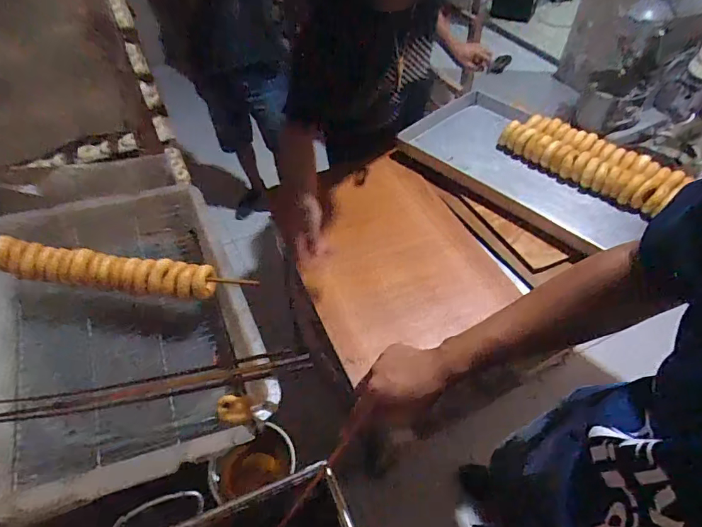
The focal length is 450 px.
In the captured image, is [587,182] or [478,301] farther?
[587,182]

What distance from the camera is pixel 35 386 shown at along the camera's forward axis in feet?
2.75

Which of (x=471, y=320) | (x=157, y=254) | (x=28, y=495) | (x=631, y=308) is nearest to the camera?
(x=631, y=308)

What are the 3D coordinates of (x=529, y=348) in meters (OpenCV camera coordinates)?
(0.210, 0.101, 0.538)

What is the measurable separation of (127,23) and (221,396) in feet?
4.42

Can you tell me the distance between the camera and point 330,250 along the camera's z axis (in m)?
1.07

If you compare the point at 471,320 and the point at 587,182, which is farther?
the point at 587,182

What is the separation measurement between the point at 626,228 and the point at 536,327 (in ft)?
2.46

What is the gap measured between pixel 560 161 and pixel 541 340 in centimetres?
80.3

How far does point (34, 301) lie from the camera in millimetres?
899

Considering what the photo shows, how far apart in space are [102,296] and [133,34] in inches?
43.79

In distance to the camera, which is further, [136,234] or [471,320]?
[136,234]

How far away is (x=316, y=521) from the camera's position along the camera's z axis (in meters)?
0.71

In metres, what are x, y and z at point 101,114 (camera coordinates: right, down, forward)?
(-0.851, -0.508, 1.515)

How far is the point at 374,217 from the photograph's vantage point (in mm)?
1137

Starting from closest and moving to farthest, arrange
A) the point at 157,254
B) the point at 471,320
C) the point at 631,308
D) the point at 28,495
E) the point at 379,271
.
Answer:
the point at 631,308 → the point at 28,495 → the point at 471,320 → the point at 379,271 → the point at 157,254

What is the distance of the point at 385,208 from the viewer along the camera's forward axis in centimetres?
115.7

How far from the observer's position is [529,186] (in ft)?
3.89

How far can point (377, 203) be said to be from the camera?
1.19 m

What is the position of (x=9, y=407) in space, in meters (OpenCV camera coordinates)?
(-0.553, 0.232, 0.695)

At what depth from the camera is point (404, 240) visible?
1.08 m

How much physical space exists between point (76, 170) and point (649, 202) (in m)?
1.40

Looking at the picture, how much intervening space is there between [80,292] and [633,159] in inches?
51.76
